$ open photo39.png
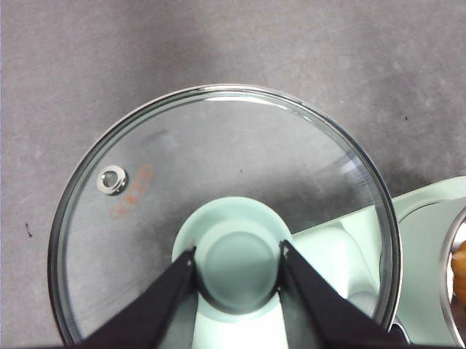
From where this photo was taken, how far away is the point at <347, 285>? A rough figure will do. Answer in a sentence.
The point at <347, 285> lies at roughly 284 mm from the camera.
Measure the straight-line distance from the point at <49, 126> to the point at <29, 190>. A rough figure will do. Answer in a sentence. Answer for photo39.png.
From the point at <49, 126> to the point at <29, 190> it is 72 mm.
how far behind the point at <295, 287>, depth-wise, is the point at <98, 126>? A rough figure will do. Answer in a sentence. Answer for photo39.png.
The additional distance from the camera to the point at <98, 126>, beyond the point at <295, 287>, is 288 mm.
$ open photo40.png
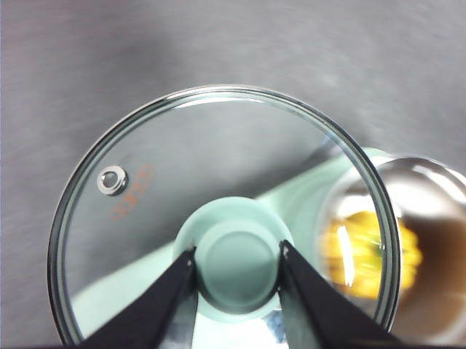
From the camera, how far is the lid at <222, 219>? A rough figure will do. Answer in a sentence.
Looking through the camera, the lid at <222, 219> is about 118 mm away.
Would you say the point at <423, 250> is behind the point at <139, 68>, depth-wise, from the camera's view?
No
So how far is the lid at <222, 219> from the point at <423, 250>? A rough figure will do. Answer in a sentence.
The 3D distance between the lid at <222, 219> and the point at <423, 250> comes to 268 mm.
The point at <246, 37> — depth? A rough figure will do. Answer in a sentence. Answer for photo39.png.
From where the picture was taken, the point at <246, 37> is about 420 mm away.
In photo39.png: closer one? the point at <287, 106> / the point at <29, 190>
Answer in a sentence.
Depth-wise, of the point at <287, 106> and the point at <29, 190>, the nearer is the point at <287, 106>.
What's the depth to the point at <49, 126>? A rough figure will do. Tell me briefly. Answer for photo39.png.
The point at <49, 126> is at a depth of 369 mm.
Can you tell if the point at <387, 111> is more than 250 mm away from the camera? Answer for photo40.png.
Yes
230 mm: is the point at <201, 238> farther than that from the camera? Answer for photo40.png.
No
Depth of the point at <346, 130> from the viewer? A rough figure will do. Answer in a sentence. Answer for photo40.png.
Judging by eye, the point at <346, 130> is 422 mm from the camera.
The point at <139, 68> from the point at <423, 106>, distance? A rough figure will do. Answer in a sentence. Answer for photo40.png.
The direct distance between the point at <139, 68> and the point at <423, 106> works out to 371 mm.
